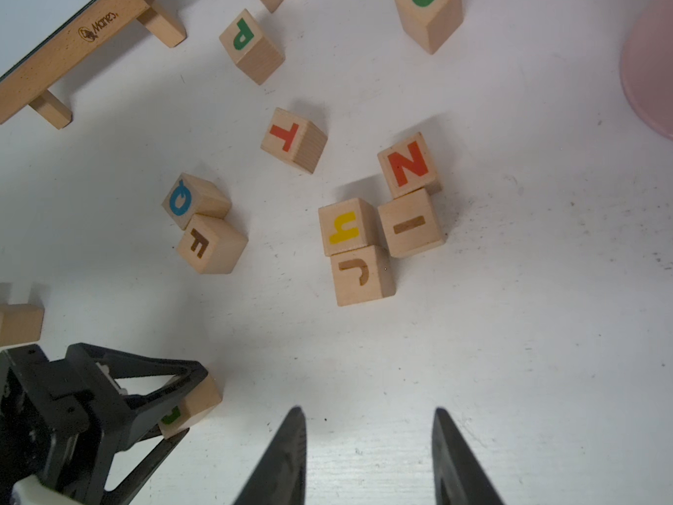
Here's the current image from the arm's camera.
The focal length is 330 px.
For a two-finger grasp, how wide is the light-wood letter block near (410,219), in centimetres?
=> 3.1 cm
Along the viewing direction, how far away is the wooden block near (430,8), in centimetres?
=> 19.8 cm
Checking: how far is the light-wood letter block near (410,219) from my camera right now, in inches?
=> 7.4 in
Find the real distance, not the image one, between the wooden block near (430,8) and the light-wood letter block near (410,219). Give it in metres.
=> 0.119 m
